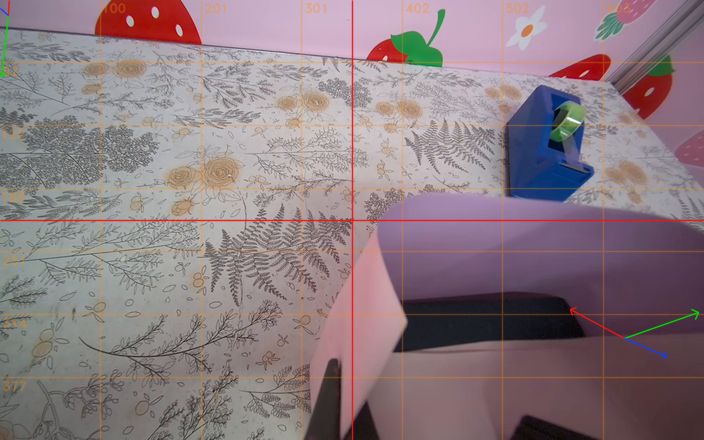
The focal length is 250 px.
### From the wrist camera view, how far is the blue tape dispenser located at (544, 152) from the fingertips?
Around 35.1cm.

